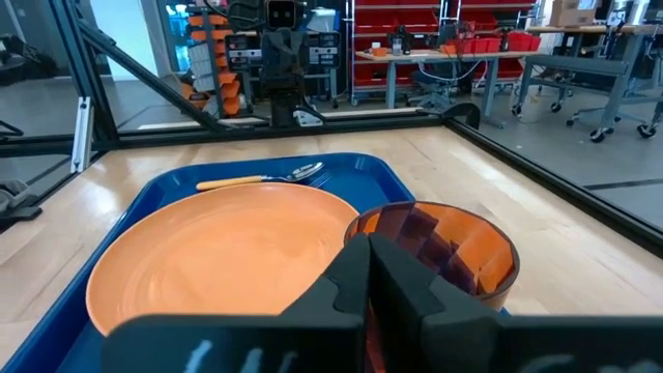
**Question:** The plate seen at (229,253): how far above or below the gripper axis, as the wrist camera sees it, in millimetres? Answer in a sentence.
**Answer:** Go 130 millimeters down.

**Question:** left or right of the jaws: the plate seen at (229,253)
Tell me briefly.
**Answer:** Hmm, left.

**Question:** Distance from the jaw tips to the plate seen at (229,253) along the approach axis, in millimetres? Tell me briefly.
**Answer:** The plate seen at (229,253): 206 millimeters.

